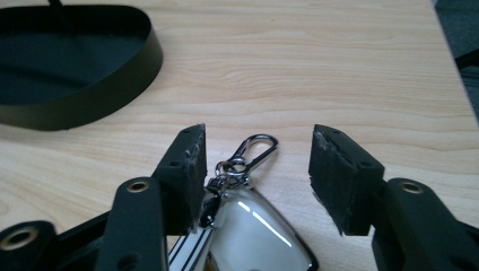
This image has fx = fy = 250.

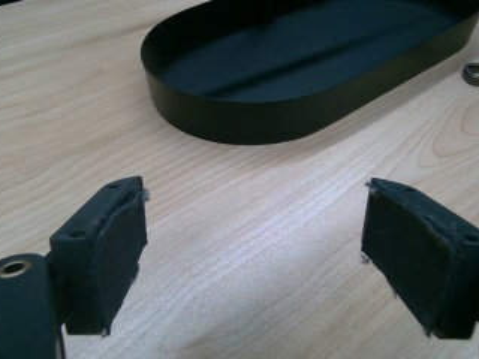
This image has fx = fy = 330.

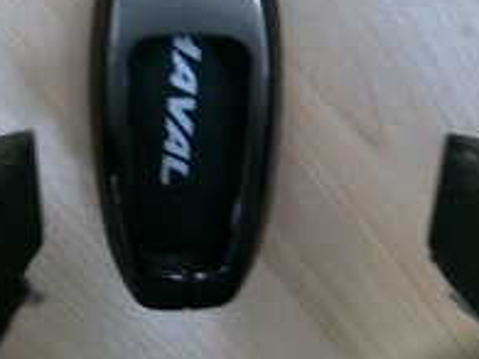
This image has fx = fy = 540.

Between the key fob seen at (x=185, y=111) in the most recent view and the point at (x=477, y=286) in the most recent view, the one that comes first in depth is the point at (x=477, y=286) in the most recent view.
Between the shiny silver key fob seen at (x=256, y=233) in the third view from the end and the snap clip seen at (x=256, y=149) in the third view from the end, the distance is 2.4 inches.
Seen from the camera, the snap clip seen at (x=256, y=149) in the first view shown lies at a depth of 6.4 inches.
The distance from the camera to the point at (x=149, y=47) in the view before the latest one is 9.0 inches.
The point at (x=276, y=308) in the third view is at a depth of 5.9 inches.
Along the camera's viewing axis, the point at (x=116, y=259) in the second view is 3.0 inches out.
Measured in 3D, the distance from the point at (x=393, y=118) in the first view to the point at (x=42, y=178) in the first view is 9.6 inches.
